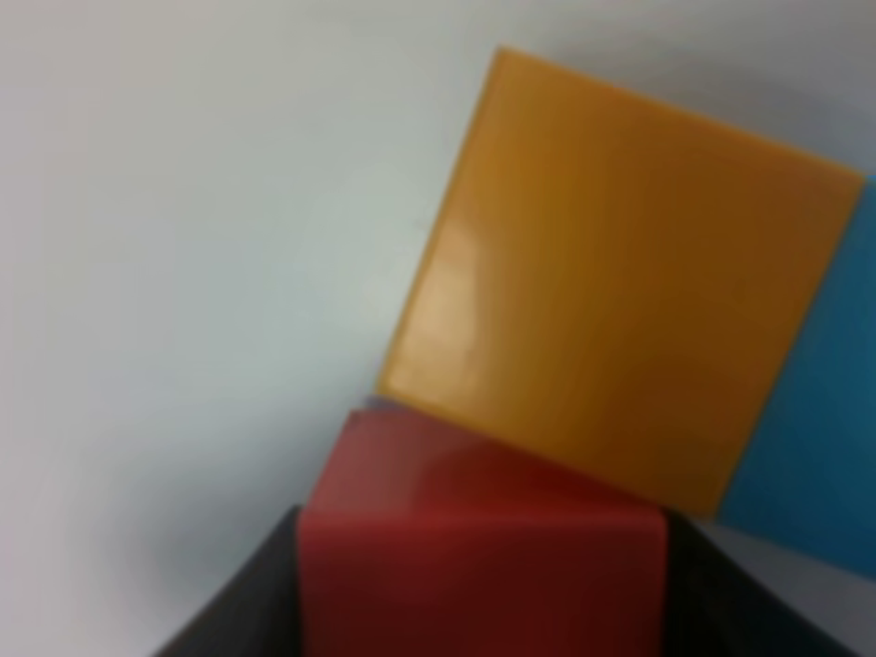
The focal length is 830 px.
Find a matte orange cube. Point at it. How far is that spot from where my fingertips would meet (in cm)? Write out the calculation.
Where the fingertips would meet: at (458, 537), depth ~ 12.0 cm
Matte orange cube: at (627, 256), depth ~ 9.7 cm
Ahead = object depth - fingertip depth = 9.7 - 12.0 = -2.3 cm
Right of the fingertips ~ 1.9 cm
Down from the fingertips ~ -3.8 cm
Total distance = sqrt(ahead**2 + right**2 + down**2) = sqrt((-2.3)**2 + 1.9**2 + (-3.8)**2) = 4.8 cm
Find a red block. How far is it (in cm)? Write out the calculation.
Pixel: (448, 544)
Edge pixels: (299, 533), (665, 533)
Size in pixels = 665 - 299 = 366 px
True size ~ 4.4 cm
Depth = focal length * true size / size in pixels = 830 * 4.4 / 366 = 10.0 cm
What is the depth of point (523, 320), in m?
0.099
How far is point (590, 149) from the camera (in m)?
0.096
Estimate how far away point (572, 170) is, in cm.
9.7
